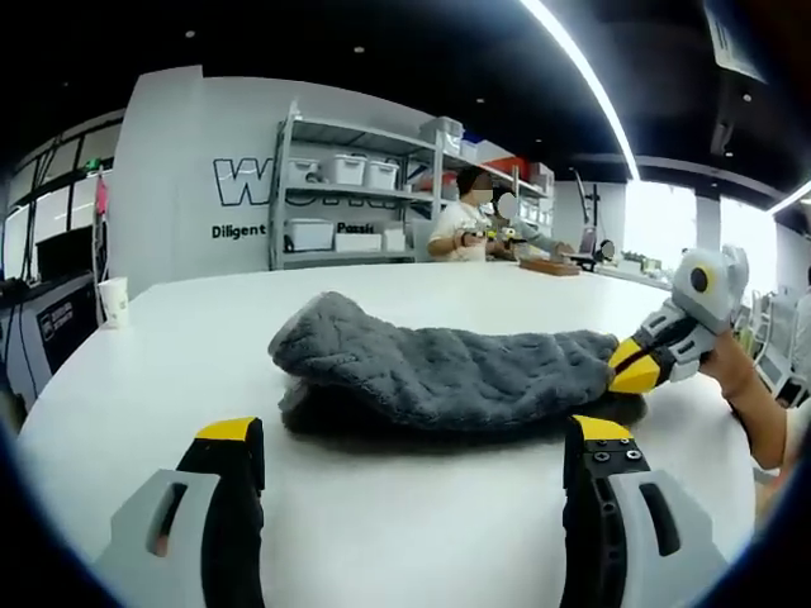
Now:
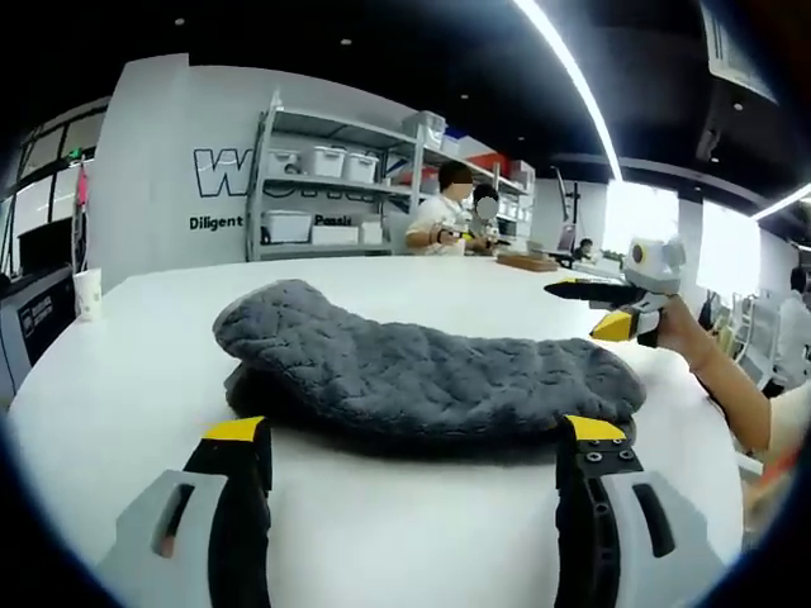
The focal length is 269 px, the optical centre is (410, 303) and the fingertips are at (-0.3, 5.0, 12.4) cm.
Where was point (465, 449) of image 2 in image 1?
[509, 438]
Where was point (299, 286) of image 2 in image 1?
[340, 299]
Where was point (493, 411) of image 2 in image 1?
[538, 397]
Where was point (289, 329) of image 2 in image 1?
[349, 343]
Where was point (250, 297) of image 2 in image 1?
[306, 312]
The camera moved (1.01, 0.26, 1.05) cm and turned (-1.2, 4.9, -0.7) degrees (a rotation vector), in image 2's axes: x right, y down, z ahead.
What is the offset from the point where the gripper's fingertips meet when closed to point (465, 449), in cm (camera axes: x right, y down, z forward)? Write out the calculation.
Same point in image 1: (509, 438)
Lens distortion: too large to triangulate
Depth ≈ 15.9 cm
Right of the camera ≈ 3.7 cm
Down from the camera ≈ 9.8 cm
From the fingertips = (right, down, depth) − fingertips = (3.7, 9.8, 15.9) − (-0.3, 5.0, 12.4) = (4.0, 4.8, 3.5) cm
Would closing now pinch that exact spot? no
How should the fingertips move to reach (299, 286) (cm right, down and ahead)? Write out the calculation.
Same point in image 1: (340, 299)
Lens distortion: too large to triangulate
Depth ≈ 20.7 cm
Right of the camera ≈ -9.1 cm
Down from the camera ≈ -1.4 cm
From the fingertips = (right, down, depth) − fingertips = (-9.1, -1.4, 20.7) − (-0.3, 5.0, 12.4) = (-8.8, -6.4, 8.3) cm
Would closing now pinch that exact spot? no
